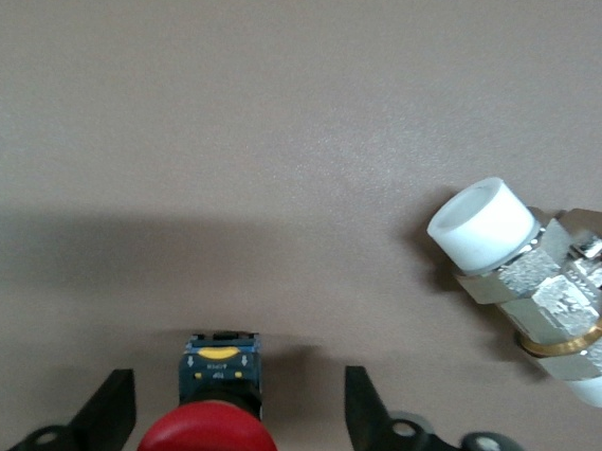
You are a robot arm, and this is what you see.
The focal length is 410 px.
Report the horizontal and vertical correction that brings the gripper in line with the white-capped fitting seen at x=528, y=275.
Answer:
4.0 in to the right / 1.9 in up.
How far away does the white-capped fitting seen at x=528, y=275 sit from the point where this was shot?
Answer:
~5.6 in.
